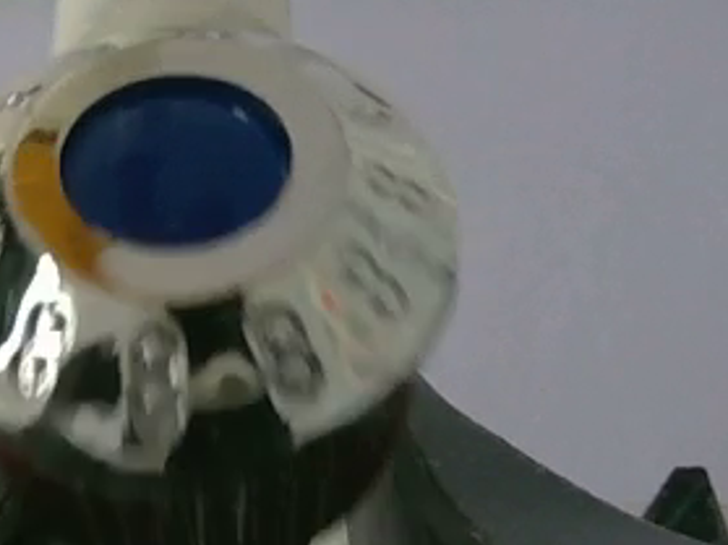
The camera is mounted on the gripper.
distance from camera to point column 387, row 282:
7.4 cm
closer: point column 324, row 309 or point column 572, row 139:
point column 324, row 309
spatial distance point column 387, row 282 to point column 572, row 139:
72.8 cm
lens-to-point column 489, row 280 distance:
75.1 cm
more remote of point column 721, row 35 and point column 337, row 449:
point column 721, row 35
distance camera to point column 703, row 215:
75.7 cm
